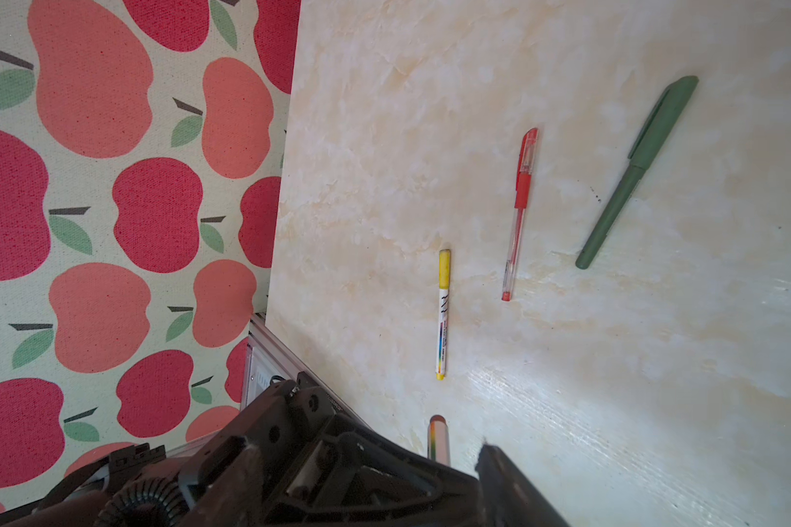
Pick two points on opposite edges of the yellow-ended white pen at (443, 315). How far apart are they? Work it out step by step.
Real size ≈ 14.0 cm
Opposite edges: (442, 379), (445, 249)
Size in pixels = sqrt((445 - 442)^2 + (379 - 249)^2) = 130 px
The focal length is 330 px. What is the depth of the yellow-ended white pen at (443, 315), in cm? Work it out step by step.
Depth = focal length * real size / size in pixels = 330 * 14.0 / 130 = 35.5 cm
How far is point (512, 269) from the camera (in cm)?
32.1
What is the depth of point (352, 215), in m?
0.484
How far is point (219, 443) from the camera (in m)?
0.137
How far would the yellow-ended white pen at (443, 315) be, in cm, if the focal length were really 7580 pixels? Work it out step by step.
Depth = focal length * real size / size in pixels = 7580 * 14.0 / 130 = 816.3 cm
